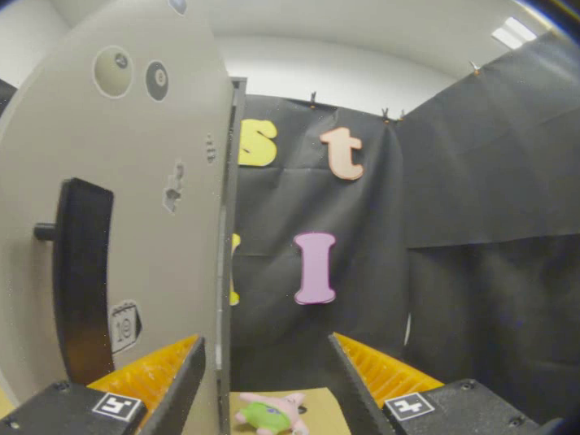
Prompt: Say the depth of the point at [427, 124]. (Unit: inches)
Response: 39.4 inches

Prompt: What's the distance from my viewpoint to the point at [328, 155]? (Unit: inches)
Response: 44.1 inches

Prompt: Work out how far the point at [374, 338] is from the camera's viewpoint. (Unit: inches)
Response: 39.2 inches

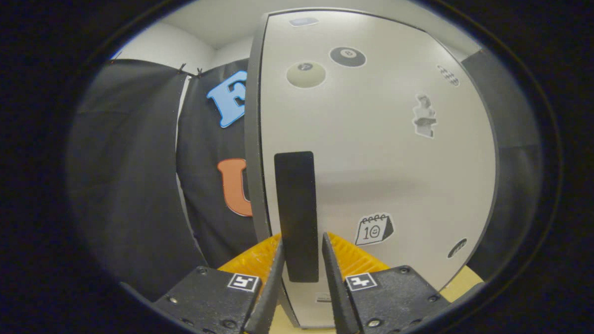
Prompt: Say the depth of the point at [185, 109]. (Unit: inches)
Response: 36.4 inches

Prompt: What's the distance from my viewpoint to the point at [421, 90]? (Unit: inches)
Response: 5.2 inches

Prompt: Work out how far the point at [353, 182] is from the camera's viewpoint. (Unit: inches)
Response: 5.9 inches

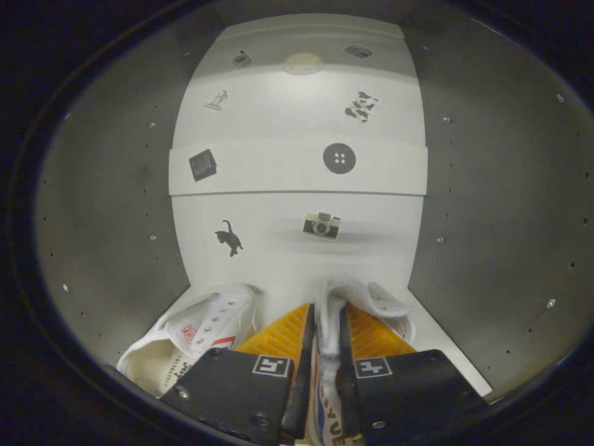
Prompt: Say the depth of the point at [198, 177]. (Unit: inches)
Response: 9.3 inches

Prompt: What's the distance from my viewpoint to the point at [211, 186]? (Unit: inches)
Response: 9.4 inches

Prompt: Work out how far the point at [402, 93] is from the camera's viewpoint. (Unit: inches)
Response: 7.5 inches

